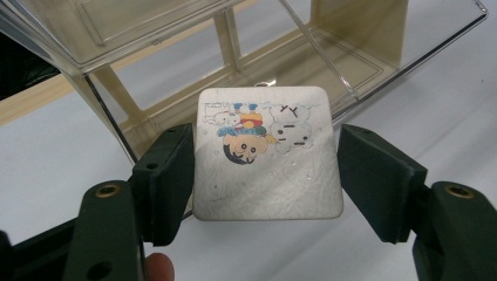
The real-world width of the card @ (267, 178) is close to 5.1 cm.
